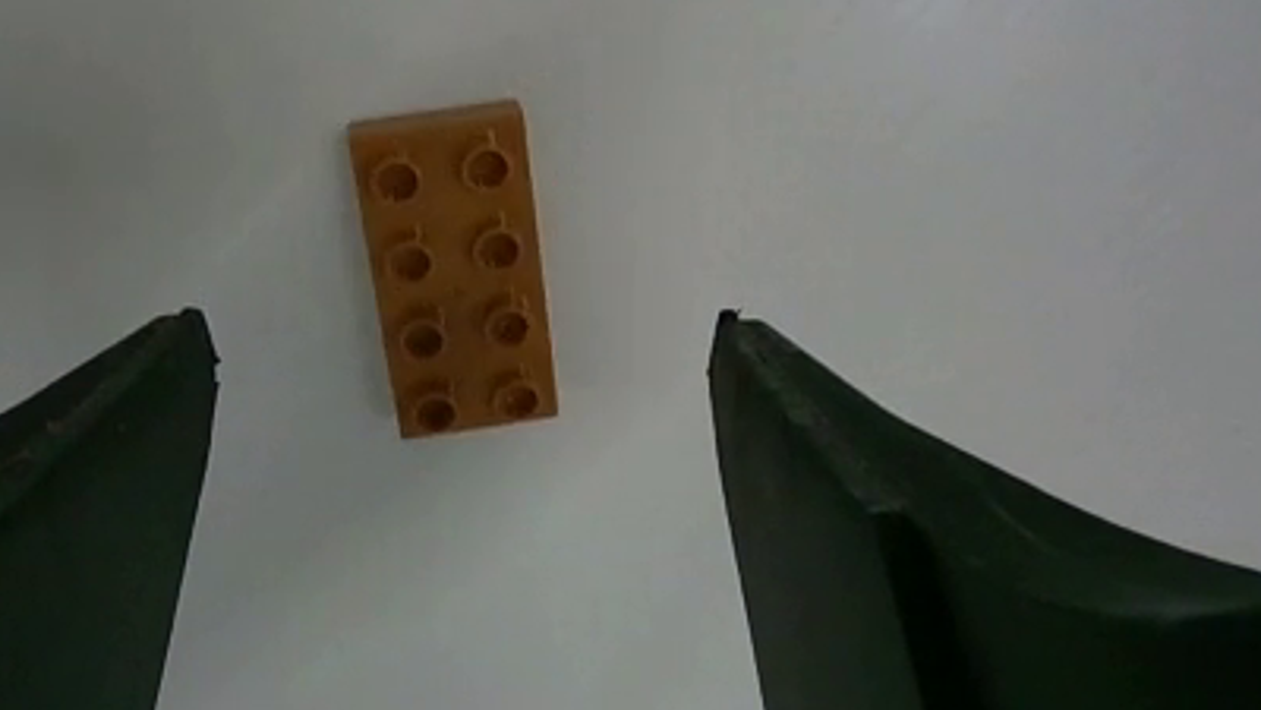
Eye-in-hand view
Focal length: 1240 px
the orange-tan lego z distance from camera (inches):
8.8
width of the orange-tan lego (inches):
1.2
